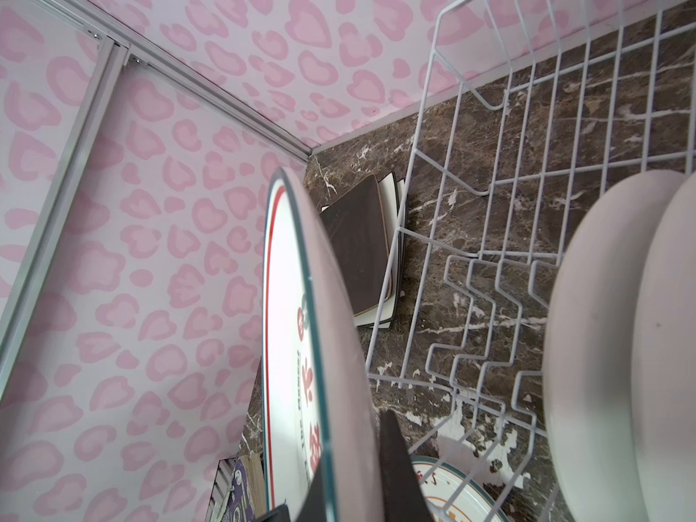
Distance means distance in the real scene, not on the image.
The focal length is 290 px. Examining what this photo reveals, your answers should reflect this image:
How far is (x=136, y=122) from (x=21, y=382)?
45.3cm

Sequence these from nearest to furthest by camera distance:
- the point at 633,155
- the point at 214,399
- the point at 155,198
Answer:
the point at 633,155
the point at 155,198
the point at 214,399

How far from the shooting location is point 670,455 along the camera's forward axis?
0.096 meters

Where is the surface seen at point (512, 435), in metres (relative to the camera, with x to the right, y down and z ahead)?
(0.160, 0.158, 0.275)

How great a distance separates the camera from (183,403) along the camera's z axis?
640 millimetres

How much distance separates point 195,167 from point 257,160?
0.139m

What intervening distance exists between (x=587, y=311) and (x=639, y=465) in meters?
0.052

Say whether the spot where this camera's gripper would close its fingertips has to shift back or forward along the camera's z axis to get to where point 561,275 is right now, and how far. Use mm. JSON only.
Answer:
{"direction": "forward", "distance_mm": 33}

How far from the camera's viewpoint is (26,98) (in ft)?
1.584

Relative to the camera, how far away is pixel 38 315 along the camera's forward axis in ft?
1.643

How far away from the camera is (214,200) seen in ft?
2.181

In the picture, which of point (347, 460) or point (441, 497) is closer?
point (347, 460)

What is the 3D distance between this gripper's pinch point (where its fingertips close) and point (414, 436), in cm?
30.6

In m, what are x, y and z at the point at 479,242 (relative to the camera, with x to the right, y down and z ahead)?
(0.160, -0.021, 0.349)

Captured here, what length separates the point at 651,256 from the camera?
0.105 metres

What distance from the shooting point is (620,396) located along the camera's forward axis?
107 millimetres

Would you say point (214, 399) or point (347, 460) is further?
point (214, 399)

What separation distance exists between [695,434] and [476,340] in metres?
0.230

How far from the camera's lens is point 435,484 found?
30.9 cm

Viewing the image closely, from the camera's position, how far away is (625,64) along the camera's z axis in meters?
0.280

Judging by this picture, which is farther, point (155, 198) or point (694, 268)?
point (155, 198)

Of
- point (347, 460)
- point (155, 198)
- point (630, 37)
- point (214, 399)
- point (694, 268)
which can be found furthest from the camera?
point (214, 399)

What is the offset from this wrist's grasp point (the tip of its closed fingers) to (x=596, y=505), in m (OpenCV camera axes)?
(0.098, 0.042, 0.019)

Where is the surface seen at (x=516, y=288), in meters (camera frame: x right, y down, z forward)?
(0.181, 0.028, 0.304)

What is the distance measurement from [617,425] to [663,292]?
5.0 centimetres

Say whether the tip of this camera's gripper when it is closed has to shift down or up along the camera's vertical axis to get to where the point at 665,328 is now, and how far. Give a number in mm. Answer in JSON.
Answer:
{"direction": "up", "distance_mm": 28}

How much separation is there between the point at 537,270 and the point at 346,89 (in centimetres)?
43.5
